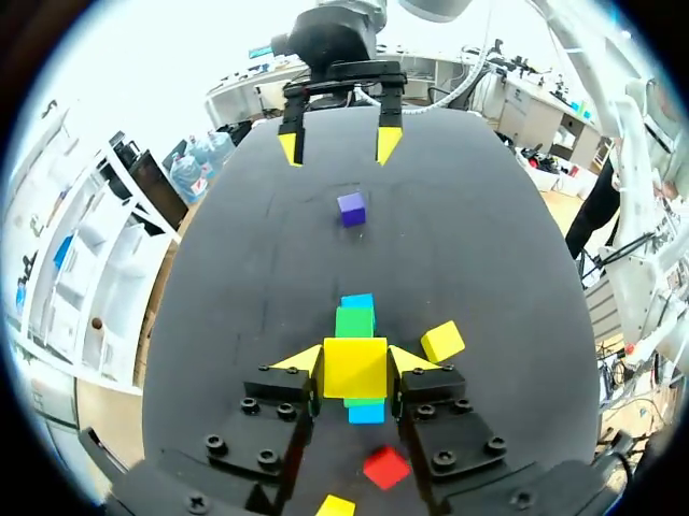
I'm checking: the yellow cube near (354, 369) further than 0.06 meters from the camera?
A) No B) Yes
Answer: B
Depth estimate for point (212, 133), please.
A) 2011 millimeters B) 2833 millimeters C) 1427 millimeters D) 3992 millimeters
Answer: C
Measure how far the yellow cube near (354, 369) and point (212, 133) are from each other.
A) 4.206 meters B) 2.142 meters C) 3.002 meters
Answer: B
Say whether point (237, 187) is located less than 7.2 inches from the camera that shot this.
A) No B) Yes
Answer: A
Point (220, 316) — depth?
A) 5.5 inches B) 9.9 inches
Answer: B
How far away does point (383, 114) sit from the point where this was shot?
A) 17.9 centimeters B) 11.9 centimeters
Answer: A
